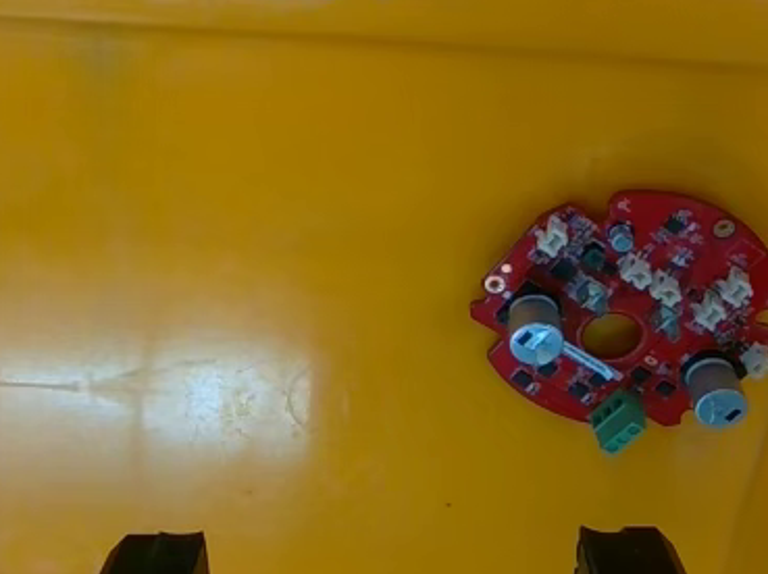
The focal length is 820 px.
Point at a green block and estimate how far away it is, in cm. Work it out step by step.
Position in the image: (621, 421)
Opposite edges: (598, 437), (640, 403)
Size in the image = sqrt((640 - 598)^2 + (437 - 403)^2) = 54 px
True size: about 1.7 cm
Distance = focal length * true size / size in the image = 820 * 1.7 / 54 = 25.8 cm
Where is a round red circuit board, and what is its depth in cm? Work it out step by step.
Position in the image: (683, 277)
Opposite edges: (480, 299), (758, 313)
Size in the image = sqrt((758 - 480)^2 + (313 - 299)^2) = 278 px
True size: about 8.5 cm
Distance = focal length * true size / size in the image = 820 * 8.5 / 278 = 25.1 cm
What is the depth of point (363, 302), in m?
0.258
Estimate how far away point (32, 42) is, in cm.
22.4
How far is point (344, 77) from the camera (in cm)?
23.1
